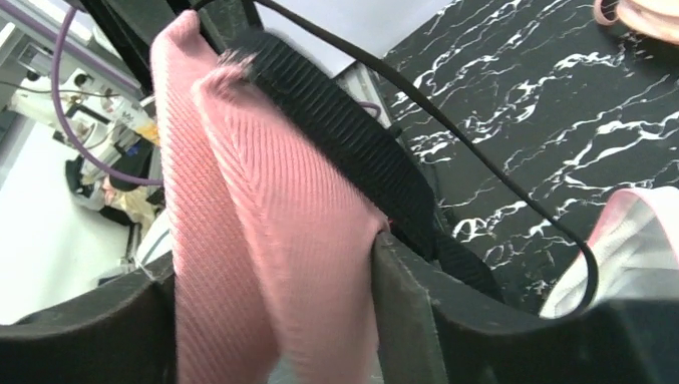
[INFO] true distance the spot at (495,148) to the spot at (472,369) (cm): 48.4
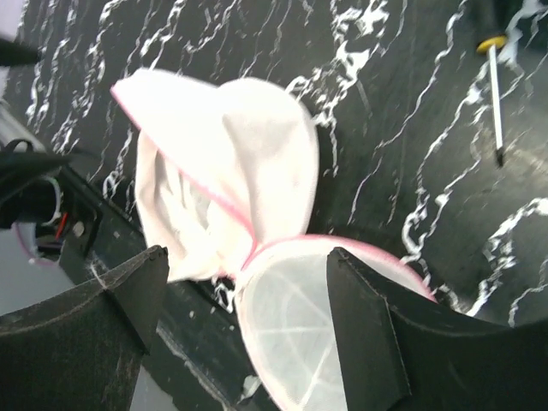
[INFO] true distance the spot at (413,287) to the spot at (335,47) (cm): 19.1
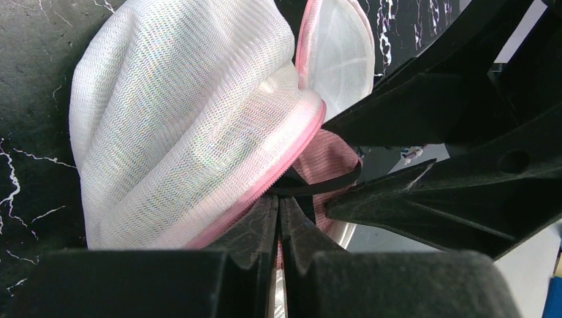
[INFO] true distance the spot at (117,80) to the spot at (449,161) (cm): 14.7
